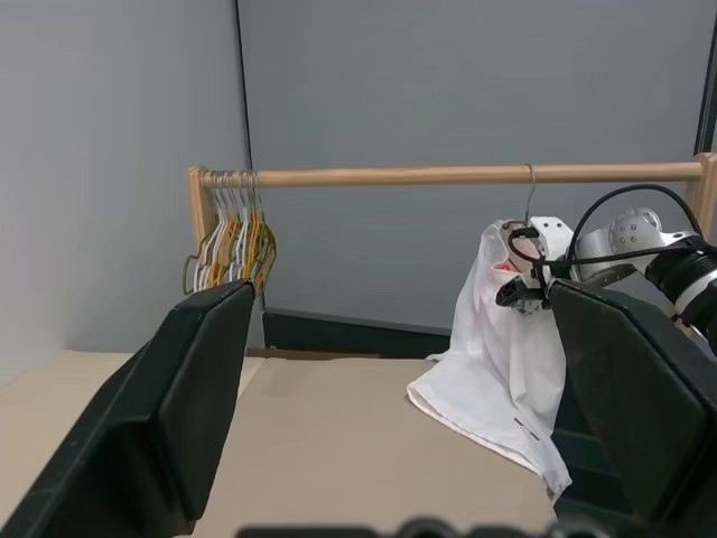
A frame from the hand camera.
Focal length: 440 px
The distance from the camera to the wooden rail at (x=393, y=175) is 0.70m.
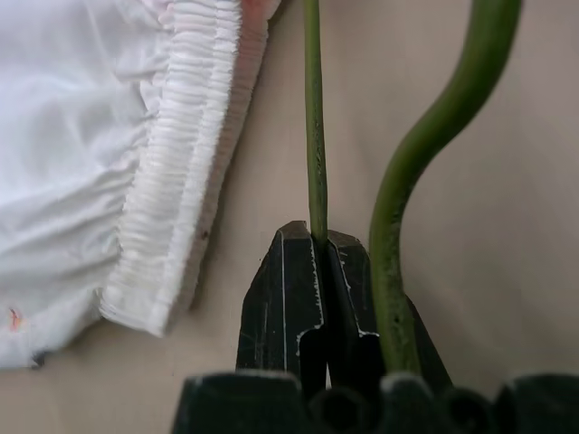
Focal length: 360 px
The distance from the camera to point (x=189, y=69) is 0.13m.
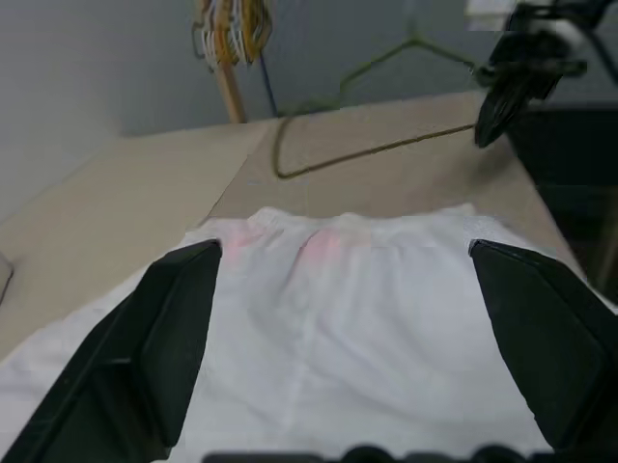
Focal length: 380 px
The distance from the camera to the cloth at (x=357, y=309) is 0.30m.
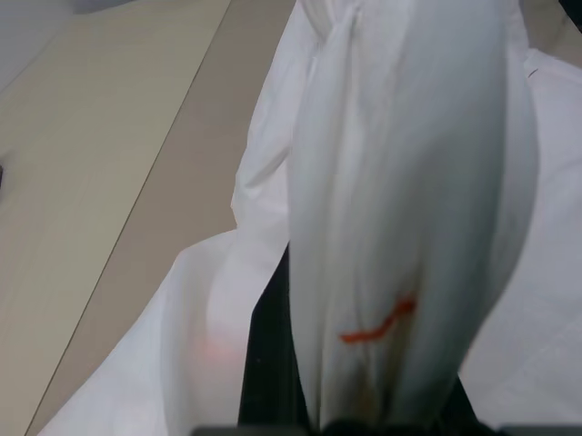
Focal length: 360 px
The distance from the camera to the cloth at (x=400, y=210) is 0.06m.
